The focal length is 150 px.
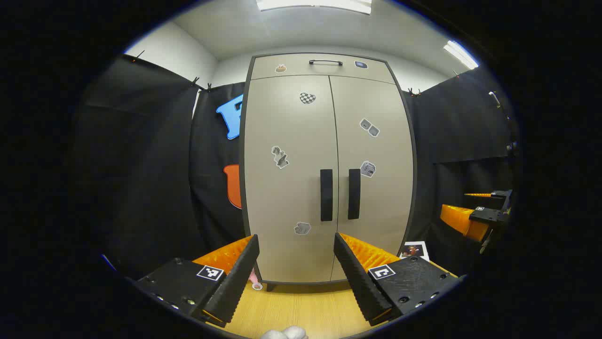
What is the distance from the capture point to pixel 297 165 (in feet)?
1.238

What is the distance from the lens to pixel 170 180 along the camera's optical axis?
596mm

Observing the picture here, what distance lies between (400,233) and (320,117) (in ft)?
1.575

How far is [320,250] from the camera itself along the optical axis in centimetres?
38.5

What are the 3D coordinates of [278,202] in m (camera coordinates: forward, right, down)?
(0.380, -0.055, 0.090)

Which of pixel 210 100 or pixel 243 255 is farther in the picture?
pixel 210 100

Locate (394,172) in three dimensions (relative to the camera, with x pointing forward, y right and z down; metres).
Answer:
(0.372, 0.273, 0.003)

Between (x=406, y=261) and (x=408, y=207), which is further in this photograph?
(x=408, y=207)

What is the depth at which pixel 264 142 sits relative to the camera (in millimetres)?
377

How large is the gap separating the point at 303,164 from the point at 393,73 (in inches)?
20.20

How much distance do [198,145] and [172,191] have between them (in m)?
0.368

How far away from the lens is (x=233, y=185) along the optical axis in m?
0.827

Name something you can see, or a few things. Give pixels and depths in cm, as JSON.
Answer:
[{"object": "shoe cabinet", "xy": [324, 165], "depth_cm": 37.6}]

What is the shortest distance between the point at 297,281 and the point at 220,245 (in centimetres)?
67.9

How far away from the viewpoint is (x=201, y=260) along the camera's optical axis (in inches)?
3.01

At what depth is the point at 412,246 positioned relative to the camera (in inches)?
20.50

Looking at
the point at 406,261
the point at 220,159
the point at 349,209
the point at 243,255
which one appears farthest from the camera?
the point at 220,159

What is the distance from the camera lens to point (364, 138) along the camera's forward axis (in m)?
0.374
